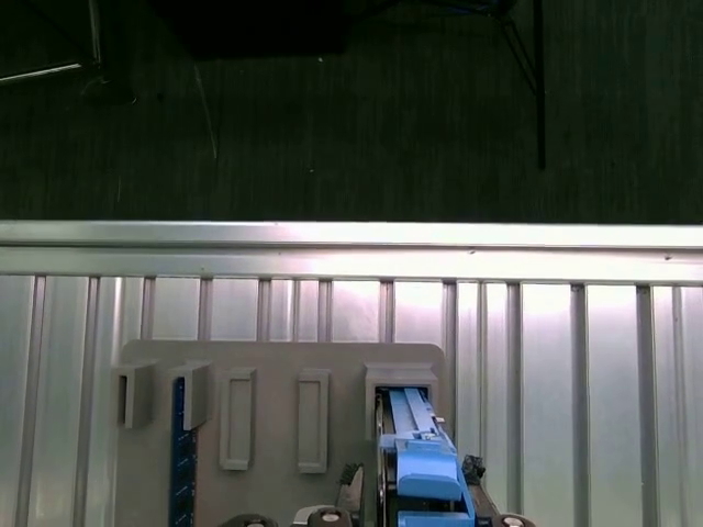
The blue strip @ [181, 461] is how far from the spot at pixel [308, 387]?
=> 8.4 cm
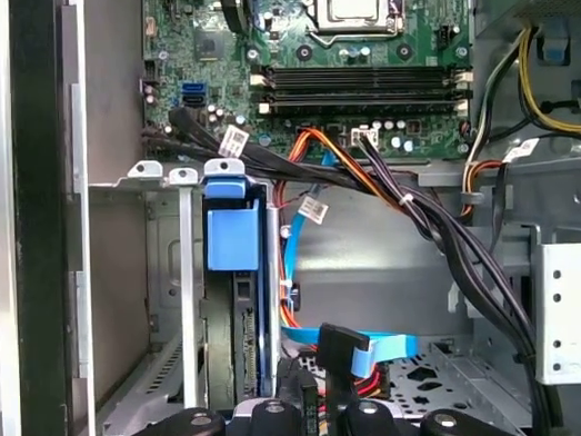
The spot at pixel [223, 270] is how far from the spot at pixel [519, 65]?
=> 26.2 cm
